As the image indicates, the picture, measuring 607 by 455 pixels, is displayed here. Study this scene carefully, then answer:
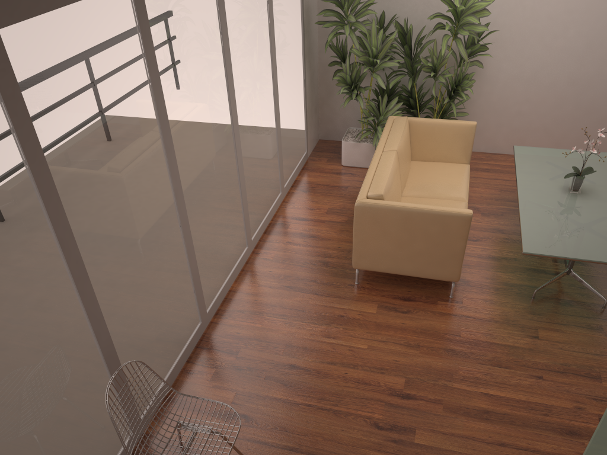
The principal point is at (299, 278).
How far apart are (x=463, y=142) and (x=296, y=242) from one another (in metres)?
1.94

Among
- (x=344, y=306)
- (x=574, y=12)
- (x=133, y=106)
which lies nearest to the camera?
(x=133, y=106)

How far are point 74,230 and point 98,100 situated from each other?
0.63 metres

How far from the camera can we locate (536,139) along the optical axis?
609 cm

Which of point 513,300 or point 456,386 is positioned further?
point 513,300

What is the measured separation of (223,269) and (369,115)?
277 cm

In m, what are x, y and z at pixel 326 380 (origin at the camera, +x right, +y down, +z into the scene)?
(0.18, 0.71, 3.64)

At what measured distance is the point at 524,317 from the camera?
159 inches

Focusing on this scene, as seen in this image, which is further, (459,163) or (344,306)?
(459,163)

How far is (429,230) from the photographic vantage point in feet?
12.9

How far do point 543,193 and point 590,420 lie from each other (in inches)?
78.1

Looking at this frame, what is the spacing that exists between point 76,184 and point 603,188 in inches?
164

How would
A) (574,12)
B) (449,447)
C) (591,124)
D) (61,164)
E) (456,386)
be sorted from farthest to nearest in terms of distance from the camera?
1. (591,124)
2. (574,12)
3. (456,386)
4. (449,447)
5. (61,164)

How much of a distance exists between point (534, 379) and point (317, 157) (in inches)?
150

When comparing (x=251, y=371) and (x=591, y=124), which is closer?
(x=251, y=371)

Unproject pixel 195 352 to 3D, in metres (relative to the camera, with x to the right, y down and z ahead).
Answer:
(-0.77, 0.55, 3.89)

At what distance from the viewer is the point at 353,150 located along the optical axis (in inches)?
238

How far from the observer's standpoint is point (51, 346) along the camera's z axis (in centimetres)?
239

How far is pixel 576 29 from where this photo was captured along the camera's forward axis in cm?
533

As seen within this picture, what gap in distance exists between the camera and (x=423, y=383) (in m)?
3.58

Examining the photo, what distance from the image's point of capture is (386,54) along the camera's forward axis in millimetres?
5767

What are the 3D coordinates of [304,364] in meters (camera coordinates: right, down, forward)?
(0.04, 0.62, 3.76)

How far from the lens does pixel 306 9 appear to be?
215 inches
